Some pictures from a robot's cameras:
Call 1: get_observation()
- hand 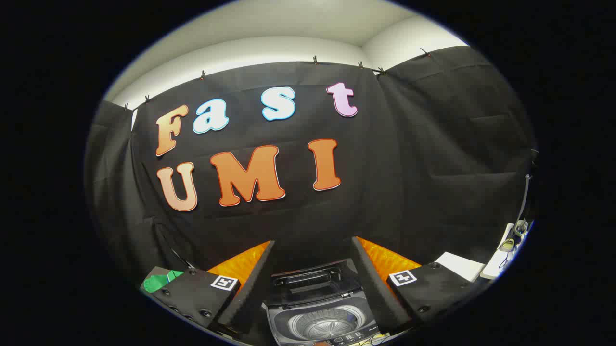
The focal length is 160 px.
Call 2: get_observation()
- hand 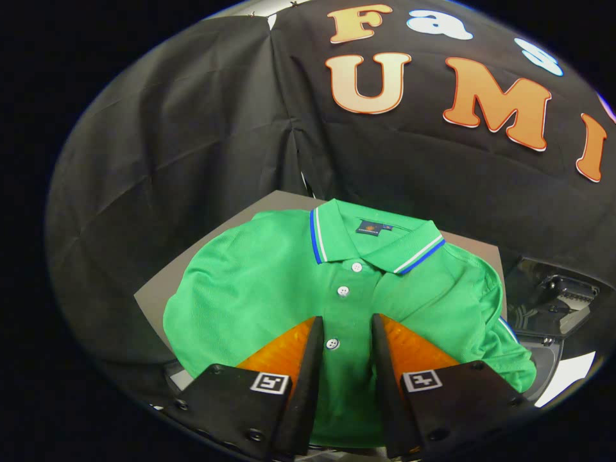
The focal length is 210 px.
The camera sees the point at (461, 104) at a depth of 37.4 cm.
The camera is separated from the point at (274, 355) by 9.0 cm.
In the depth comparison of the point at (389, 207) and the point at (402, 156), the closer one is the point at (402, 156).
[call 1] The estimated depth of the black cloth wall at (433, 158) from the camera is 79.4 cm.
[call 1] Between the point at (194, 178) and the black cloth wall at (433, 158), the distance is 147.3 cm.
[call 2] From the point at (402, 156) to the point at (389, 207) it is 26.4 cm.
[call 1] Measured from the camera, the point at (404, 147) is 94.2 cm away.
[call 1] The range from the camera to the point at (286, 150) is 80.9 cm.
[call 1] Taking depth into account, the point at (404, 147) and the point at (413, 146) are 7.8 cm apart.
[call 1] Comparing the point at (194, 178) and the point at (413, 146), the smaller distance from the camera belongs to the point at (194, 178).
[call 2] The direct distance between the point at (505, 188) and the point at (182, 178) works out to 101.9 cm.
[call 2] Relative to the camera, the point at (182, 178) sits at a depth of 49.7 cm.
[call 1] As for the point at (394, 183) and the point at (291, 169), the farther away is the point at (394, 183).
